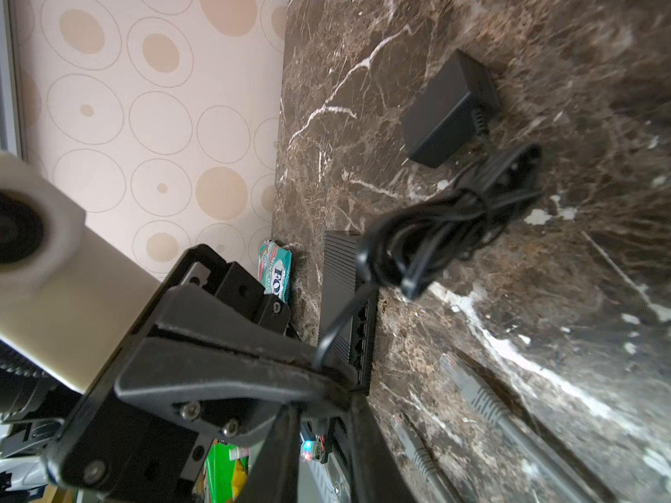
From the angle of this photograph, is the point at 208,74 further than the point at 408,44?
Yes

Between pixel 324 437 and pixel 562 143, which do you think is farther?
pixel 324 437

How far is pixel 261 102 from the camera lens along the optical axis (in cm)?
58.6

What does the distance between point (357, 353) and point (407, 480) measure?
94 millimetres

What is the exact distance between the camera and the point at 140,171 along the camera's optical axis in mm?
519

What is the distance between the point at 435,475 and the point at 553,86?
22.1 centimetres

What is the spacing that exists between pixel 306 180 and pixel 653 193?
0.354 meters

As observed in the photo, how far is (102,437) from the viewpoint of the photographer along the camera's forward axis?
0.094 m

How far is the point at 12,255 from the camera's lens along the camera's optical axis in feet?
0.259

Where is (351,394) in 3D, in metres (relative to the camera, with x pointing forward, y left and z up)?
(0.090, -0.005, -0.042)

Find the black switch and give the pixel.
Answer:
(343,279)

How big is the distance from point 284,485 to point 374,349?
0.680ft

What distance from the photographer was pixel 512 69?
154 millimetres

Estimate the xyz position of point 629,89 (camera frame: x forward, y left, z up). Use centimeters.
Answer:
(11.4, -11.4, 5.9)

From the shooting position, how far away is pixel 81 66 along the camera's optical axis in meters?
0.451

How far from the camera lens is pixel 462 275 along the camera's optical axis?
0.590 feet

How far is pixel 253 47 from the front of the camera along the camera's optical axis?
557 mm

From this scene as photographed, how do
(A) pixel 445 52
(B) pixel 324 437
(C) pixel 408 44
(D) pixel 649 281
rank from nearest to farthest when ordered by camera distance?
(D) pixel 649 281, (A) pixel 445 52, (C) pixel 408 44, (B) pixel 324 437
